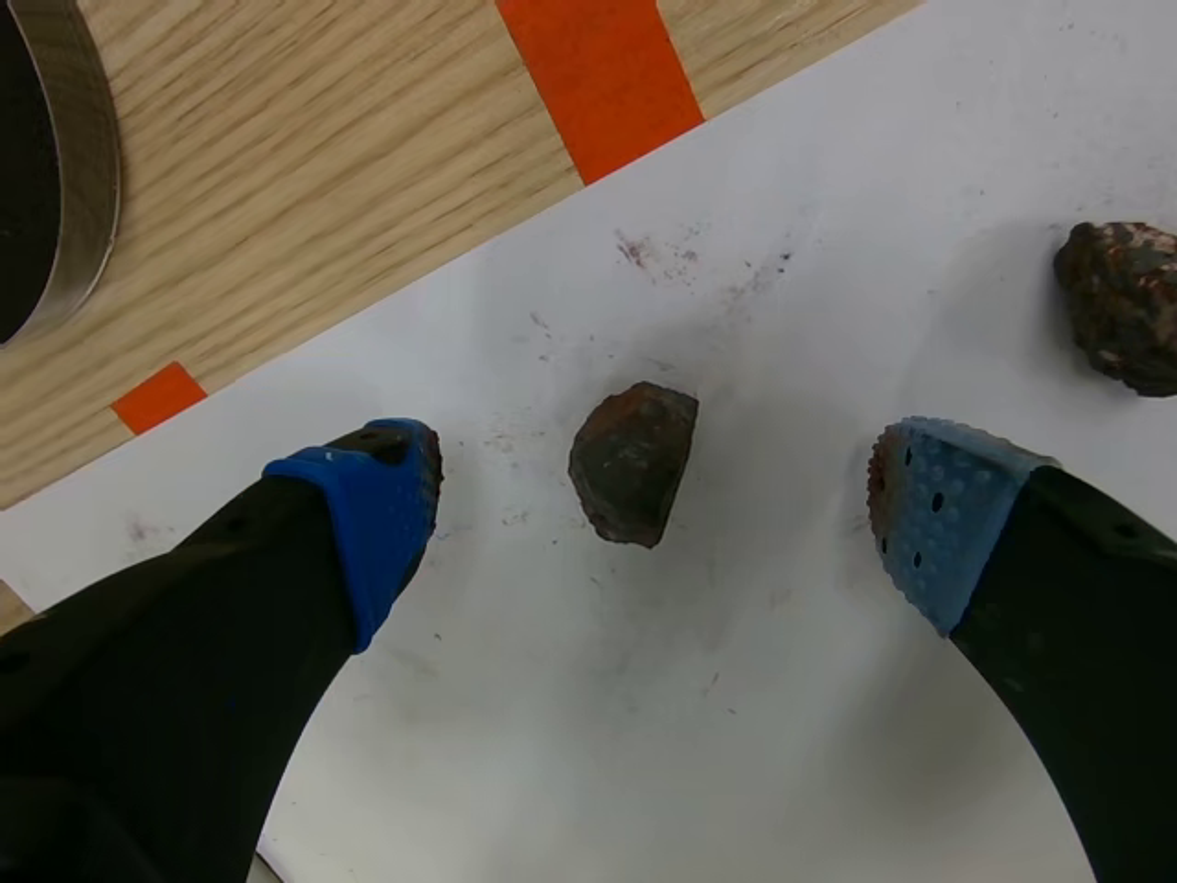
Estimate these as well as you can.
With the small rough dark grey-brown stone at (633, 464) as the reference, the reddish-brown knobbly stone at (1122, 304) lies to the right in the picture.
In image terms, the vertical direction the small rough dark grey-brown stone at (633, 464) must move to reach the reddish-brown knobbly stone at (1122, 304) is up.
